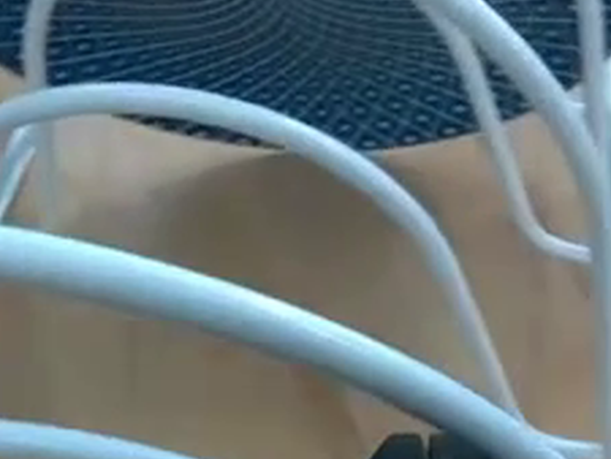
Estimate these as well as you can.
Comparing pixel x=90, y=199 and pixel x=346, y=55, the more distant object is pixel x=90, y=199.
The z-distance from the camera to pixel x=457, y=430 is 3.5 in.
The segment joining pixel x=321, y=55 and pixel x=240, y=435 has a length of 5.0 in.
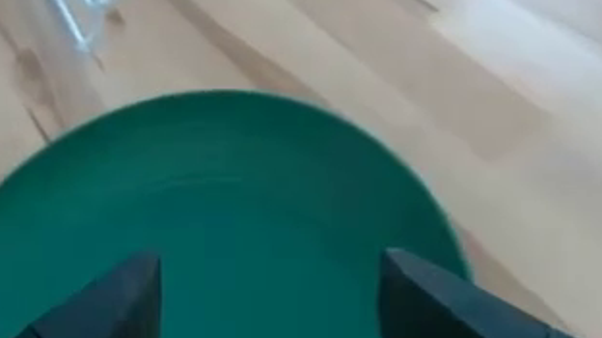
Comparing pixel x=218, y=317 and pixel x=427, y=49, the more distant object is pixel x=427, y=49.
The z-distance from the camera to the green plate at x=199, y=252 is 11.9 in.
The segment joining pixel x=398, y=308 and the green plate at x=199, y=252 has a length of 8.5 in.
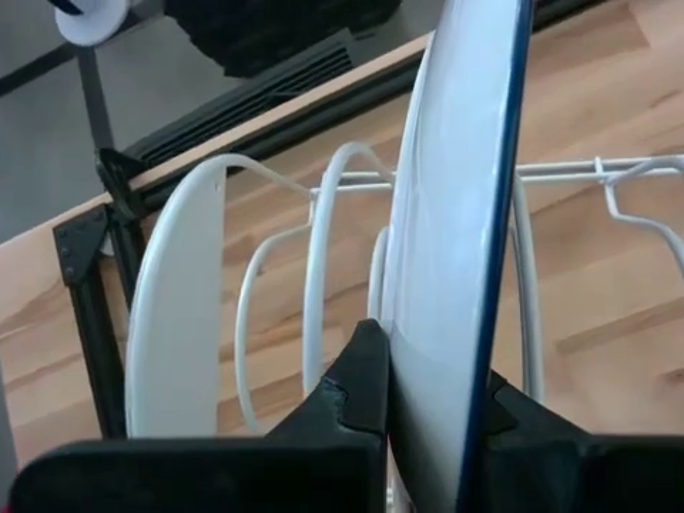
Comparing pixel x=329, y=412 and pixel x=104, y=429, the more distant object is pixel x=104, y=429.
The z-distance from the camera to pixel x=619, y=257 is 12.7 in.
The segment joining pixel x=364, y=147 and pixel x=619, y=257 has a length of 8.3 in.
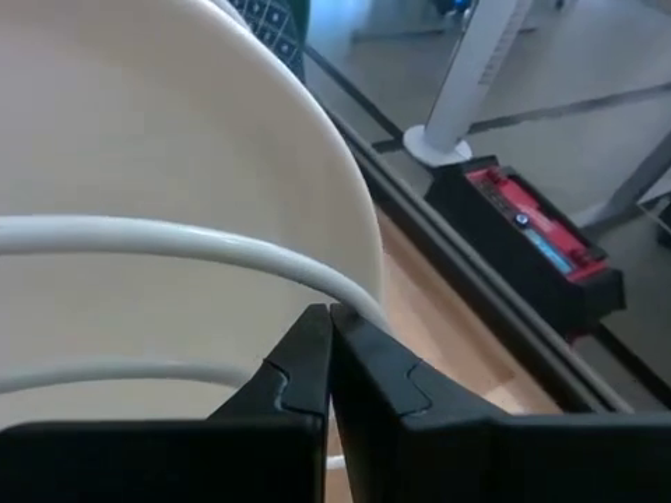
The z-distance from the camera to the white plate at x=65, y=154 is 4.4 in.
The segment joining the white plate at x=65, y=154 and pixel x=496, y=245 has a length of 44.5 in.
